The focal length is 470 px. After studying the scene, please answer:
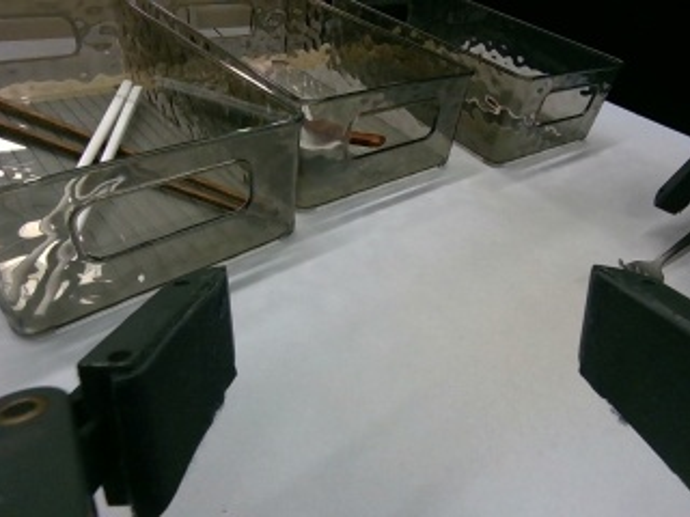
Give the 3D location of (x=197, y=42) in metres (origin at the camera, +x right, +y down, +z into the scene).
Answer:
(-0.102, -0.151, 0.331)

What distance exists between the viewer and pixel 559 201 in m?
0.362

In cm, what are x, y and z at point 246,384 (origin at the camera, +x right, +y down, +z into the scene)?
(-4.3, 5.6, 20.9)

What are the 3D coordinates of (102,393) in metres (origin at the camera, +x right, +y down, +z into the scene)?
(-0.034, 0.019, 0.066)

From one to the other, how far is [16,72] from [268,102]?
0.779 ft

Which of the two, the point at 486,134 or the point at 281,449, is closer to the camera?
the point at 281,449

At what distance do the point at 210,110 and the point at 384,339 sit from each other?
20.3 cm

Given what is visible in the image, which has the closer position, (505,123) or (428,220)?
(428,220)

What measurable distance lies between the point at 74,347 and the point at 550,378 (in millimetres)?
225

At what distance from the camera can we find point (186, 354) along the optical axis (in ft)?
0.263

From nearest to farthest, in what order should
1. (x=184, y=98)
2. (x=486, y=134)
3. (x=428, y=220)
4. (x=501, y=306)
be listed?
(x=501, y=306) → (x=428, y=220) → (x=184, y=98) → (x=486, y=134)

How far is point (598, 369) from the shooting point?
0.300 feet

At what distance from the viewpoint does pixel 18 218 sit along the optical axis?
181mm

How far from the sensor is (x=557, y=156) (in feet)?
1.384

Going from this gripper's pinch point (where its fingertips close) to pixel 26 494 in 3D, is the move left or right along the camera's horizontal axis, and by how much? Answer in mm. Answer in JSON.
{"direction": "left", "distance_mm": 48}

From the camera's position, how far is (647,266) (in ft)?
1.008

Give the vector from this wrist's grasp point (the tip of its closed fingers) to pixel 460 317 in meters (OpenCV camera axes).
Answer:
(0.048, 0.025, 0.141)

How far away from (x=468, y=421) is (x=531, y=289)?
107 millimetres

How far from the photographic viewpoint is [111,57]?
15.92 inches

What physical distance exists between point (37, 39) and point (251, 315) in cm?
30.6

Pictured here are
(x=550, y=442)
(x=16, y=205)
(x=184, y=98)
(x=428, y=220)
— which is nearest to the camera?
(x=16, y=205)

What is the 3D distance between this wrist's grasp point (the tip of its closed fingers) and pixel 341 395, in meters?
0.112

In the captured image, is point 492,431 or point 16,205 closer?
point 16,205

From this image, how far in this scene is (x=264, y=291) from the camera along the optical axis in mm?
253

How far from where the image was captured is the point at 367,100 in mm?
283

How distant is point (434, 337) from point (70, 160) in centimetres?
26.7

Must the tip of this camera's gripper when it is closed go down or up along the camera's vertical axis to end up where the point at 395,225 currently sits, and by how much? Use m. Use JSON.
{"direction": "up", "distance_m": 0.030}
